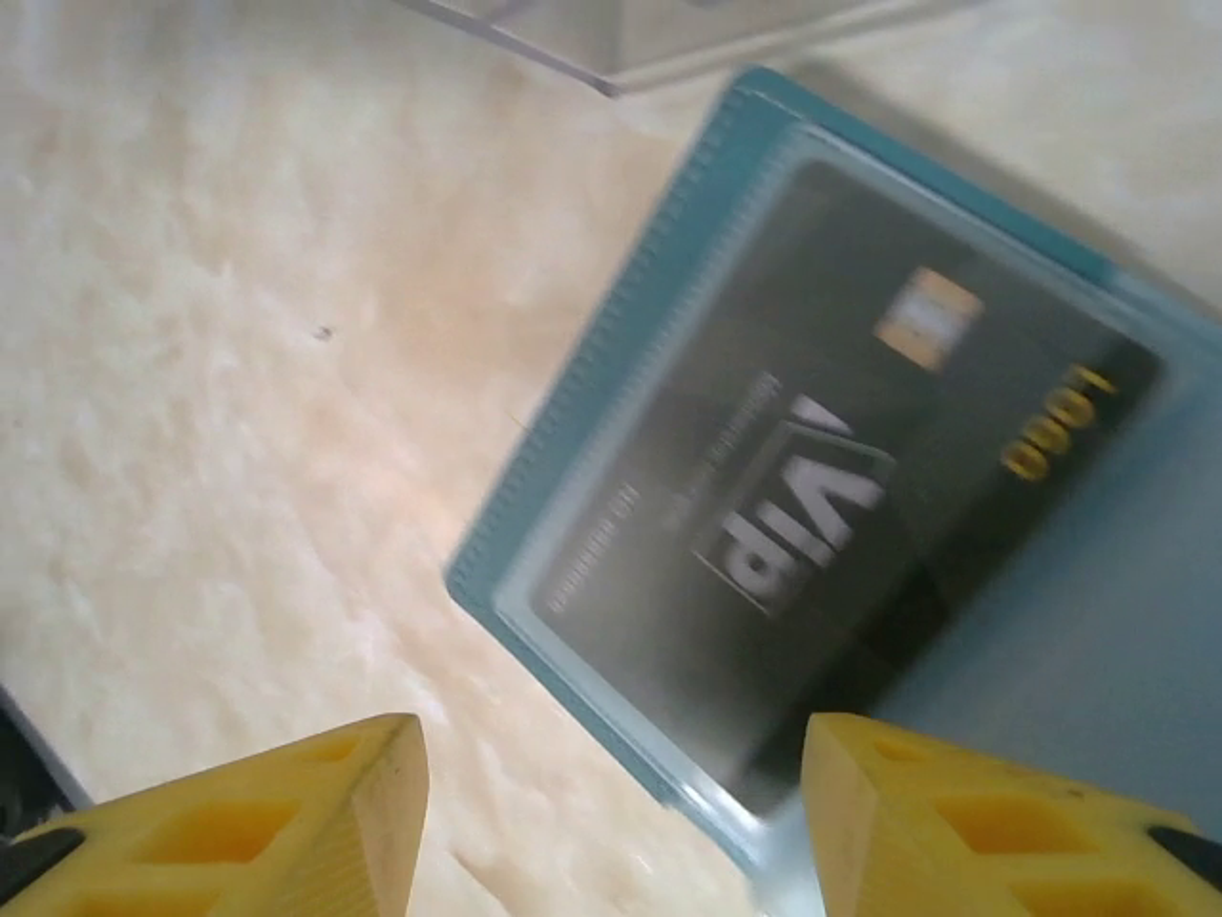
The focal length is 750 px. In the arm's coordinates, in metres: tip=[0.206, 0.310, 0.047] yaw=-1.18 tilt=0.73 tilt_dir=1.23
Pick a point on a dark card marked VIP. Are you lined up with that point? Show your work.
Dark card marked VIP: at (841, 497)
Spot straight below the gripper: (714, 694)
Gap right in the picture ≈ 0.020 m
Gap up in the picture ≈ 0.031 m
Picture right, in the arm's axes = (cos(yaw), sin(yaw)) = (cos(-1.18), sin(-1.18)) = (0.381, -0.925)
Picture up, in the arm's axes = (-sin(yaw), cos(yaw)) = (0.925, 0.381)
Move = gap right × picture right + gap up × picture up = 0.020 × (0.381, -0.925) + 0.031 × (0.925, 0.381) = (0.036, -0.007) m
Target = tip + move = (0.206, 0.310) + (0.036, -0.007) = (0.242, 0.303) m
Length of the move = √(0.036² + (-0.007)²) = 0.037 m
Lined up (within 0.02 m)? 0.037 ≥ 0.02, so no
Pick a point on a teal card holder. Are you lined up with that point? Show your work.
Teal card holder: at (575, 480)
Spot straight below the gripper: (714, 694)
Gap right in the picture ≈ -0.024 m
Gap up in the picture ≈ 0.034 m
Picture right, in the arm's axes = (cos(yaw), sin(yaw)) = (cos(-1.18), sin(-1.18)) = (0.381, -0.925)
Picture up, in the arm's axes = (-sin(yaw), cos(yaw)) = (0.925, 0.381)
Move = gap right × picture right + gap up × picture up = -0.024 × (0.381, -0.925) + 0.034 × (0.925, 0.381) = (0.022, 0.035) m
Target = tip + move = (0.206, 0.310) + (0.022, 0.035) = (0.228, 0.345) m
Length of the move = √(0.022² + 0.035²) = 0.041 m
Lined up (within 0.02 m)? 0.041 ≥ 0.02, so no
